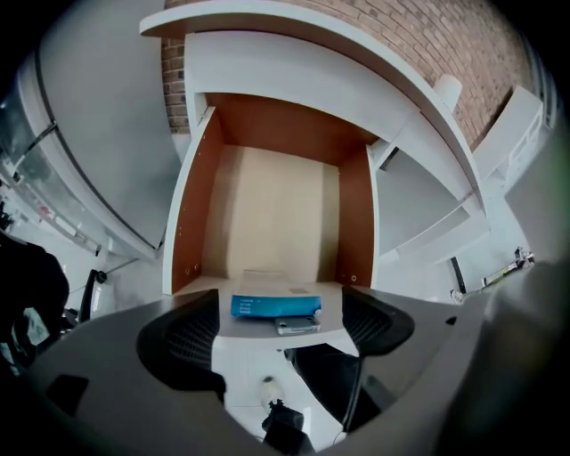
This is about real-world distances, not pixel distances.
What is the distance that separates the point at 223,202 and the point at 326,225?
0.213 meters

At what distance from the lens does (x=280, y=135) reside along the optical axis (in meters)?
0.230

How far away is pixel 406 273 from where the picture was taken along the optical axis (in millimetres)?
723

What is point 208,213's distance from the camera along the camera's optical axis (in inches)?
9.21

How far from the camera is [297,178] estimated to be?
0.278m

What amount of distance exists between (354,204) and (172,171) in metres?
0.831

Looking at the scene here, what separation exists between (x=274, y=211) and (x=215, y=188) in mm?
126

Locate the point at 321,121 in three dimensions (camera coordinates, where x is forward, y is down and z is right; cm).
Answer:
(18.7, -17.4, 6.2)

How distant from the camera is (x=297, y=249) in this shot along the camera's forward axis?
0.257 metres

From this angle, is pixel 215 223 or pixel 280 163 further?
pixel 280 163

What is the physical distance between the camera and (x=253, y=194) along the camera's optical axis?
0.836 feet

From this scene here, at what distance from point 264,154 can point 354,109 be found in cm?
19.3

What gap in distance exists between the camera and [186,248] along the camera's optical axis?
0.160 metres

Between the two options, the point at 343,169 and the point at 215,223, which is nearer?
the point at 215,223

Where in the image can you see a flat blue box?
(277, 305)

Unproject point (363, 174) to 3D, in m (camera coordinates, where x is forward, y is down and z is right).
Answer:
(0.217, -0.094, 0.145)

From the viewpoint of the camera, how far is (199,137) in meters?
0.150

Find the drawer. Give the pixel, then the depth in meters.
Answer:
(277, 223), 0.256 meters

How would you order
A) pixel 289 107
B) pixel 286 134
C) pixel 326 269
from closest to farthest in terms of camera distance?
pixel 289 107 < pixel 286 134 < pixel 326 269
